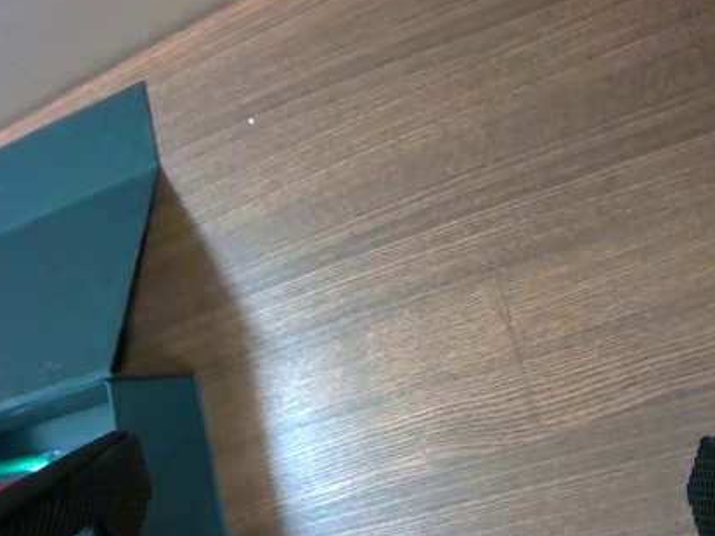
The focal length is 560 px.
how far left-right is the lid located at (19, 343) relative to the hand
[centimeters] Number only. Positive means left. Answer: 27.4
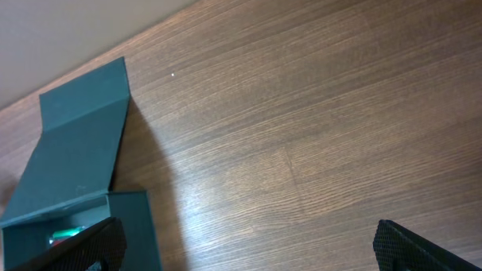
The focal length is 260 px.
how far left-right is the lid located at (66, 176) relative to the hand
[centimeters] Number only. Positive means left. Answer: 27.4
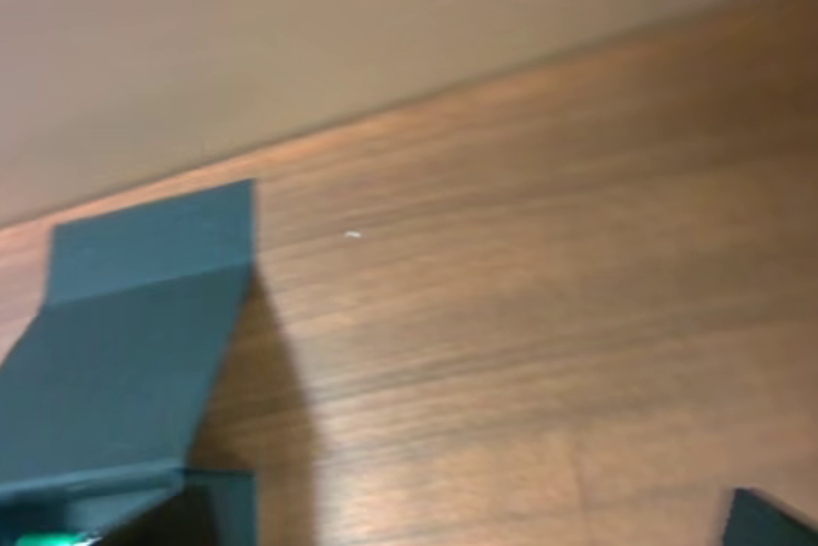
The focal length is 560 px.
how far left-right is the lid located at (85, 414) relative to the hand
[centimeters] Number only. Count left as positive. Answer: 26.2
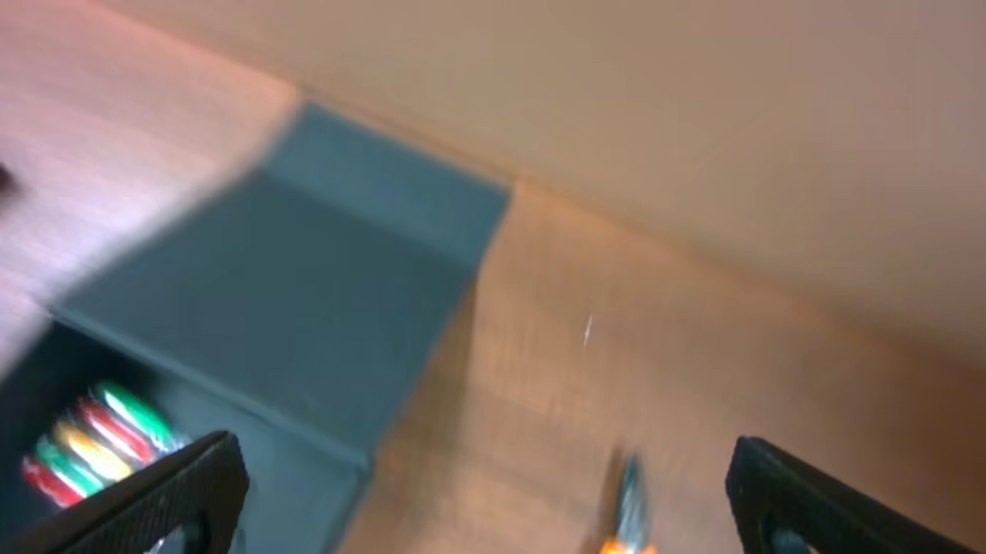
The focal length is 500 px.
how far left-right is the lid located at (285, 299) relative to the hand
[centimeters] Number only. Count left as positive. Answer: 13.4
